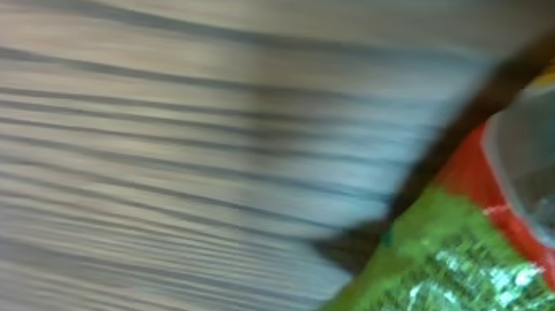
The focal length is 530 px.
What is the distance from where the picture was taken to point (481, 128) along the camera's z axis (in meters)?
0.084

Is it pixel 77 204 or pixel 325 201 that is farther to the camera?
pixel 77 204

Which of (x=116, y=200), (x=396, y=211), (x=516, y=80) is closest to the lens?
(x=516, y=80)

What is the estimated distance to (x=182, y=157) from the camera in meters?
0.124

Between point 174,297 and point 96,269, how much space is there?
25mm

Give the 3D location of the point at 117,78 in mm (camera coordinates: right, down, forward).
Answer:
(-34, -17, 120)

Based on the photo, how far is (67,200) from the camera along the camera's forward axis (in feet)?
0.483

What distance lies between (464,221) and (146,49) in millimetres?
72

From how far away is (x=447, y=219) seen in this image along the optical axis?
3.37 inches

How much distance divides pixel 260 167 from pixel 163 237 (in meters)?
0.040

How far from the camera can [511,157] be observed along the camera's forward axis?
0.079 meters

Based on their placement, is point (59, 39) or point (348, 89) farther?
point (59, 39)

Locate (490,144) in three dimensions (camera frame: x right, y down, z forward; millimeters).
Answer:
(34, -2, 81)

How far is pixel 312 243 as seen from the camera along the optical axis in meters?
0.122

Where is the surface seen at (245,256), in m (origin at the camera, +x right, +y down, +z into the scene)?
(-0.008, 0.025, 0.132)

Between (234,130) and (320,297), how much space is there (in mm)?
48

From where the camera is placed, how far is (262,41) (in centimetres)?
10.2

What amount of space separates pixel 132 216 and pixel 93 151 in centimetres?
1.9

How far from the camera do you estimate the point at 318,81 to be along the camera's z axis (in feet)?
0.331

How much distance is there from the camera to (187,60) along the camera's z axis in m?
0.110

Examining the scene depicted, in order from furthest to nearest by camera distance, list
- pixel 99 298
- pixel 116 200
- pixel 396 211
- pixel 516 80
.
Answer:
pixel 99 298, pixel 116 200, pixel 396 211, pixel 516 80

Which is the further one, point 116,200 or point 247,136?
point 116,200
